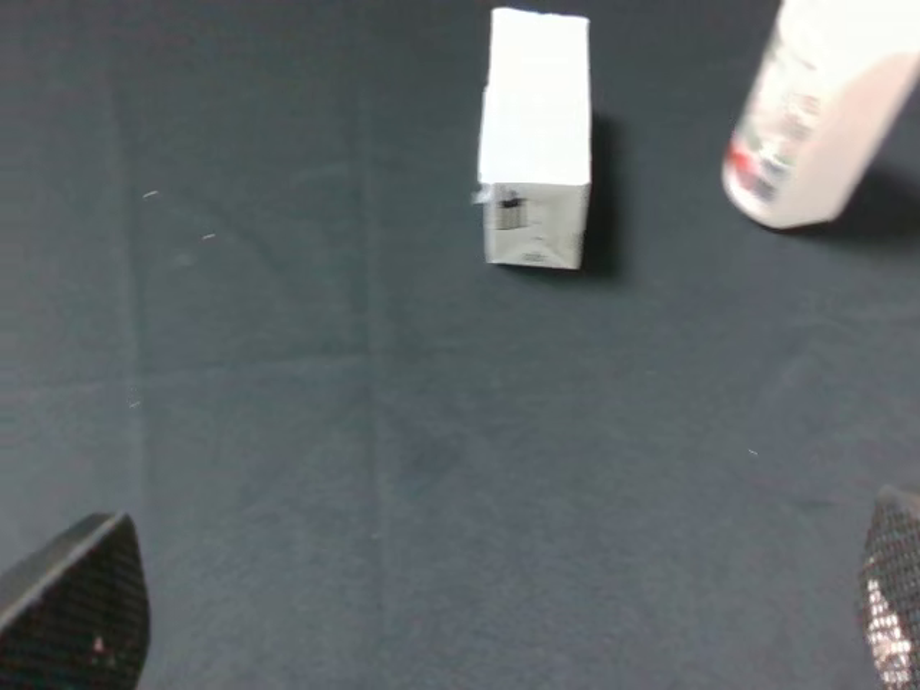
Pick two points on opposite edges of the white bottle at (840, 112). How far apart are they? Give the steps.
Real size ~ 5.7 cm
Endpoints: (758, 80), (887, 130)
Apparent size = sqrt((887 - 758)**2 + (130 - 80)**2) = 138 px
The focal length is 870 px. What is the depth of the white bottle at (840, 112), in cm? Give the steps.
Distance from the camera = focal length * real size / apparent size = 870 * 5.7 / 138 = 35.9 cm
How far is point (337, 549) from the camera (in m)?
0.345
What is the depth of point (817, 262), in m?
0.416
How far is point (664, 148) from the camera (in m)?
0.450
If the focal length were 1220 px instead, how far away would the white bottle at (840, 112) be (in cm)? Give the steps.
Distance from the camera = focal length * real size / apparent size = 1220 * 5.7 / 138 = 50.4 cm
